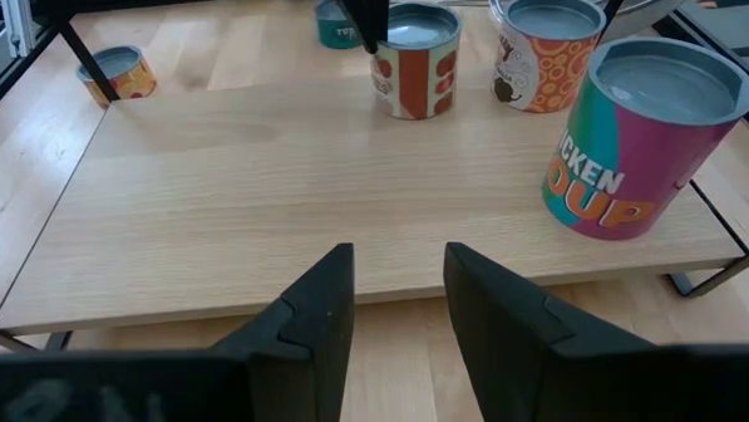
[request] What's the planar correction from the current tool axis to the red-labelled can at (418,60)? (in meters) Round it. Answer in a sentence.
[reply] The sideways and vertical offset from the gripper's axis to the red-labelled can at (418,60) is 0.02 m to the right and 0.05 m up.
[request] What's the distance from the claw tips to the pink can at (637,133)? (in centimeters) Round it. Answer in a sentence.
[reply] From the end effector fingertips to the pink can at (637,133) it is 13 cm.
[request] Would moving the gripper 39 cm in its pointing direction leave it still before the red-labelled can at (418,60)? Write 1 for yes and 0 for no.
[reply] 0
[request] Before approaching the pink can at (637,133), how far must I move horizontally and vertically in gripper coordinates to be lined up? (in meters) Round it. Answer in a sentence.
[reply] The alignment correction needed for the pink can at (637,133) in the gripper's own frame is 0.11 m to the right and 0.02 m up.
